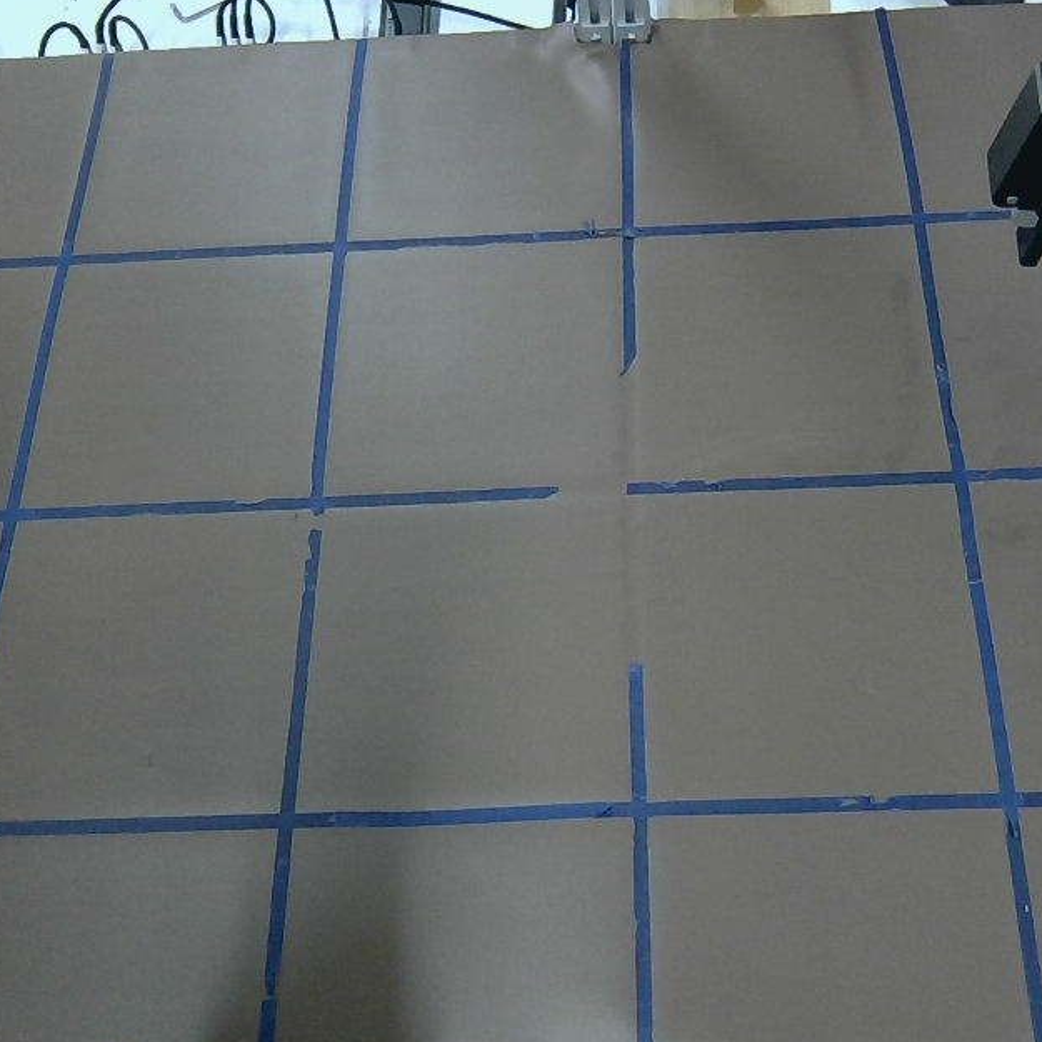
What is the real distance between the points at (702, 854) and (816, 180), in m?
0.566
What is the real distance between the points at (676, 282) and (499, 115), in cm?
24.3
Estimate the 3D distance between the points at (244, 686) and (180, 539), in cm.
13.5
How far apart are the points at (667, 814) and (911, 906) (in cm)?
16.6
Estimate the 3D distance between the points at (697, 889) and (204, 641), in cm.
39.8
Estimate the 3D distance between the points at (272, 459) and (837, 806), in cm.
49.5
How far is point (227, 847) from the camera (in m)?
0.791
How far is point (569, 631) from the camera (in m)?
0.840
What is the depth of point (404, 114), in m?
1.046
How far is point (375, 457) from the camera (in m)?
0.906
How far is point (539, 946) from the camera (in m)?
0.753
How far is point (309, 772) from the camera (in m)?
0.805
